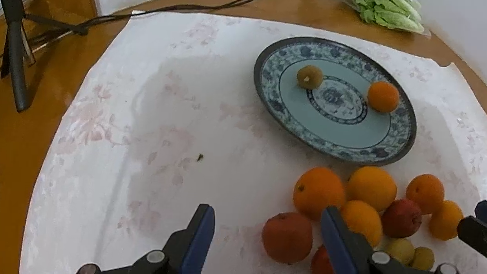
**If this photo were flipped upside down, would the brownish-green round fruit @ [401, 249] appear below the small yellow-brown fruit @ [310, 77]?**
no

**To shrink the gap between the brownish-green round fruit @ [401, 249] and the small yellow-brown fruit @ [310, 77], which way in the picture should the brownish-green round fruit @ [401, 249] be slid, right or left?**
left

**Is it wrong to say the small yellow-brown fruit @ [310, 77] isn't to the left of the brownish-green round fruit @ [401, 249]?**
yes

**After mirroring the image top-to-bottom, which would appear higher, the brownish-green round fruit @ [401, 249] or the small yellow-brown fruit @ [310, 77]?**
the brownish-green round fruit

